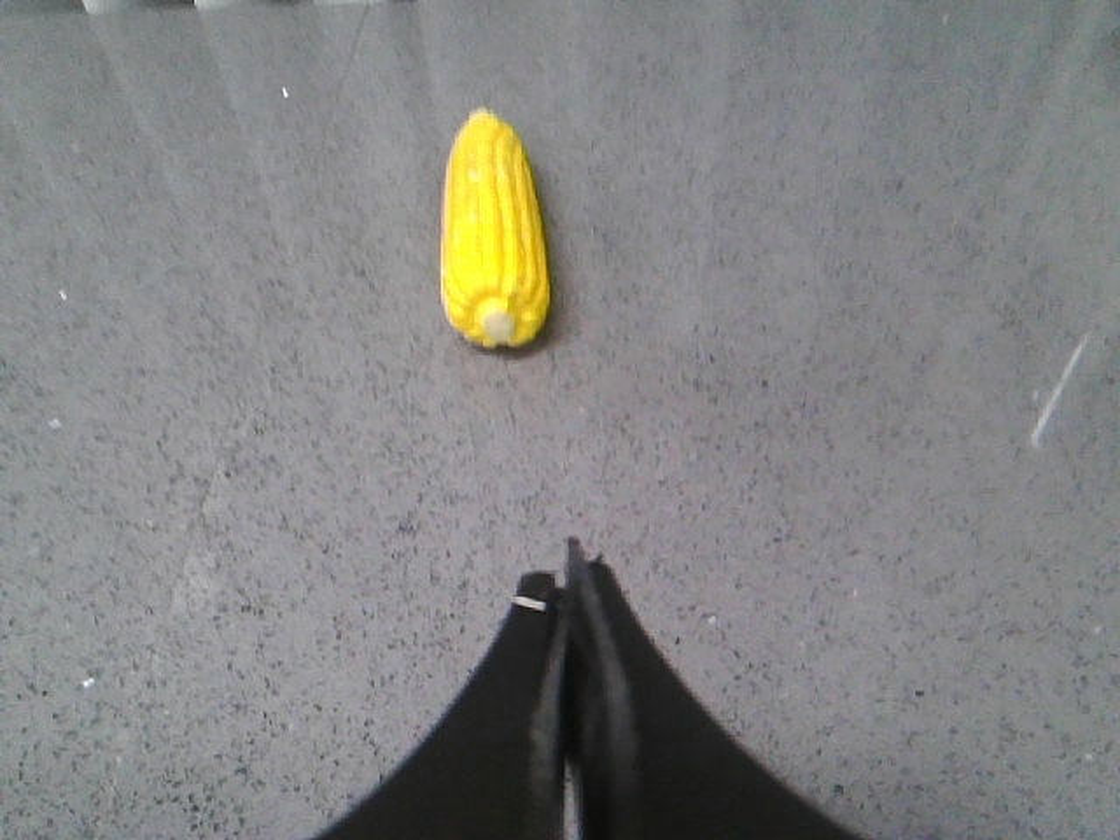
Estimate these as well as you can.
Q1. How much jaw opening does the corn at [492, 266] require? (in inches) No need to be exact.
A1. approx. 2 in

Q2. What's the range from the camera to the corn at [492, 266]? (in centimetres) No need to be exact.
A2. approx. 38 cm

